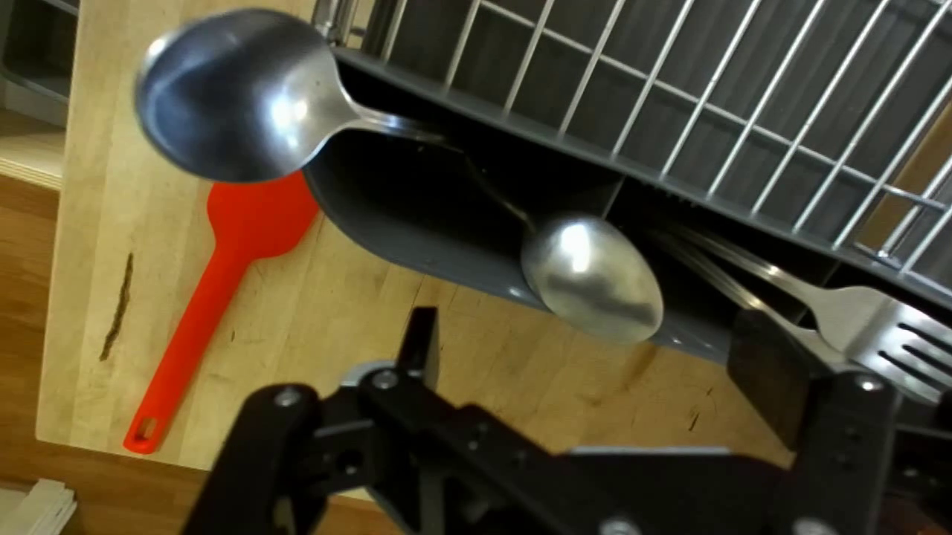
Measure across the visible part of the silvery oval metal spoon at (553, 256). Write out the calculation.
Real size: about 3.0 cm
Opposite edges: (533, 289), (582, 213)
Size in pixels = sqrt((582 - 533)^2 + (289 - 213)^2) = 90 px
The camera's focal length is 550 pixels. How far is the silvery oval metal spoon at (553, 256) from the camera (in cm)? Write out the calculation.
Depth = focal length * real size / size in pixels = 550 * 3.0 / 90 = 18.3 cm
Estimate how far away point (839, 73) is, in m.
0.280
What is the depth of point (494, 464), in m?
0.084
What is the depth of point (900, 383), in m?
0.189
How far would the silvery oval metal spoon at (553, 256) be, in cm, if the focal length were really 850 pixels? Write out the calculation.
Depth = focal length * real size / size in pixels = 850 * 3.0 / 90 = 28.3 cm
